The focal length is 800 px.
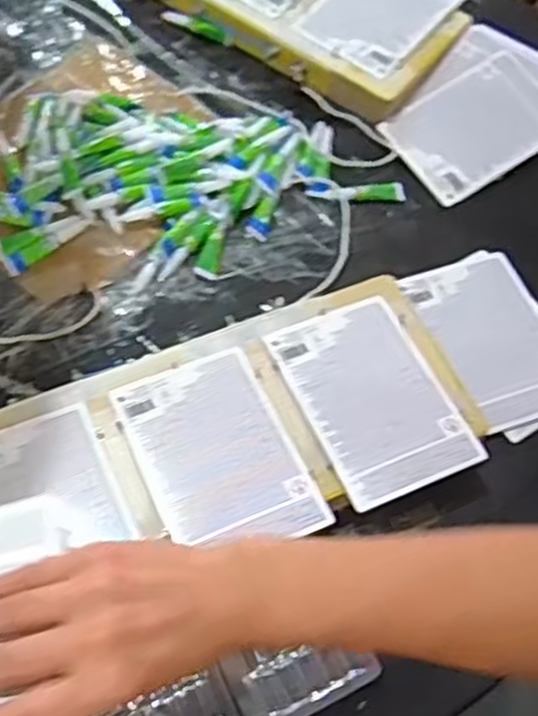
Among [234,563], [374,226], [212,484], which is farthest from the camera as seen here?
[374,226]

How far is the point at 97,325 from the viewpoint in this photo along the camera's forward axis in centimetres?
70.4

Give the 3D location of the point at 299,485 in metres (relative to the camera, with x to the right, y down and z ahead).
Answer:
(0.022, 0.098, 0.597)

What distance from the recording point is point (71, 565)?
0.340 meters

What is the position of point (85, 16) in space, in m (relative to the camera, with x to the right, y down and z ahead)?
(-0.200, -0.364, 0.891)

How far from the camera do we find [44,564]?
34.2cm

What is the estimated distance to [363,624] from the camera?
1.245 feet

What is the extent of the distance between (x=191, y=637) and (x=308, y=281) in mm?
457

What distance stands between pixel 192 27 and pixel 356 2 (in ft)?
0.578

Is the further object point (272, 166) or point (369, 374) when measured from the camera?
point (272, 166)

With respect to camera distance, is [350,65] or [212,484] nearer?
[212,484]

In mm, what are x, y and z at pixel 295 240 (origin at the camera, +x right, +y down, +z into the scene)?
(23, -109, 774)

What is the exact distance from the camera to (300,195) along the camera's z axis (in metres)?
0.793

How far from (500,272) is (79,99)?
44.4 cm

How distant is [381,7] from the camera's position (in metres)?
0.895

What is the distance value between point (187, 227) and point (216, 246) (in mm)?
32

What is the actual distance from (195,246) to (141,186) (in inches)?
2.96

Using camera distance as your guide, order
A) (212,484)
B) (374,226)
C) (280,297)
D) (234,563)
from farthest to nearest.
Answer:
(374,226) > (280,297) > (212,484) > (234,563)

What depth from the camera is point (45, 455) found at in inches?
23.14

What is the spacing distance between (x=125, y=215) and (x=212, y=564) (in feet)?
1.485

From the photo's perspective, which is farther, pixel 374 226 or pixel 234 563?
pixel 374 226

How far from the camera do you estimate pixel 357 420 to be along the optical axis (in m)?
0.631

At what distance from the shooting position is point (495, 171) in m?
0.825
